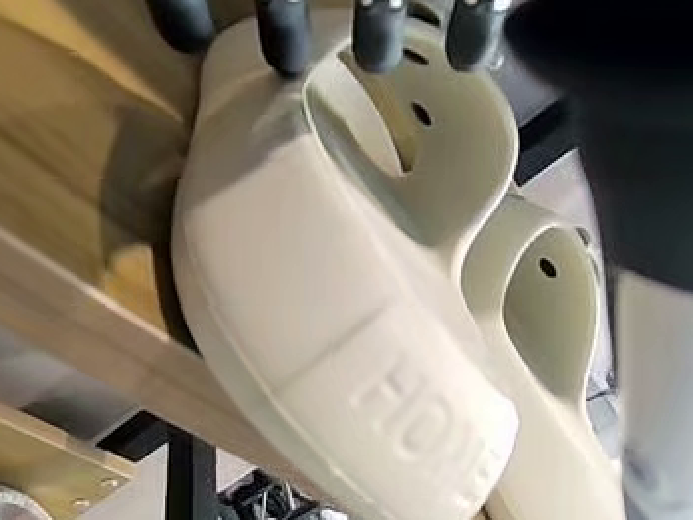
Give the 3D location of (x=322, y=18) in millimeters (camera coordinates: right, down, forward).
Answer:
(-6, -58, 144)

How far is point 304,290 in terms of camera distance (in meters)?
0.11

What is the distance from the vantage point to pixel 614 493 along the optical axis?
0.545ft

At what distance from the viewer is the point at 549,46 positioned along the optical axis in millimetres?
63

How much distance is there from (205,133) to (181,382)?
5.3 cm

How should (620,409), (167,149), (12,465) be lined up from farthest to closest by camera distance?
(12,465)
(167,149)
(620,409)

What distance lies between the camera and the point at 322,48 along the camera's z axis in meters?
0.14

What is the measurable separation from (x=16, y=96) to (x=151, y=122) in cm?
3.4

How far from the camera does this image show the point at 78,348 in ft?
0.35

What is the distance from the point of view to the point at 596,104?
0.202 ft

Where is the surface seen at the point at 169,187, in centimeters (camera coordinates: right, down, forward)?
(-3.9, -1.6, 13.3)

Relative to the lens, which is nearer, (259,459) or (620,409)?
(620,409)

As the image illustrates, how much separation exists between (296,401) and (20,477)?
1.149ft

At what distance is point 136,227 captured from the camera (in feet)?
0.39

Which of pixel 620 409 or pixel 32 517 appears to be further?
pixel 32 517

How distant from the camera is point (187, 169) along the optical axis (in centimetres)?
12.8

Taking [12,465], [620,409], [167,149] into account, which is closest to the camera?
[620,409]

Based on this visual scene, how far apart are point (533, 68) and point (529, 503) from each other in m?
0.13

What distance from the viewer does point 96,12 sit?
0.450 ft

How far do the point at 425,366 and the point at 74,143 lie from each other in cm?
7.9

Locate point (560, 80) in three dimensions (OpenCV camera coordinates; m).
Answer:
(0.023, -0.019, 0.064)

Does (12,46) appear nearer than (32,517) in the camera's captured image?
Yes

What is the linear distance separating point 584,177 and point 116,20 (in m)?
0.12
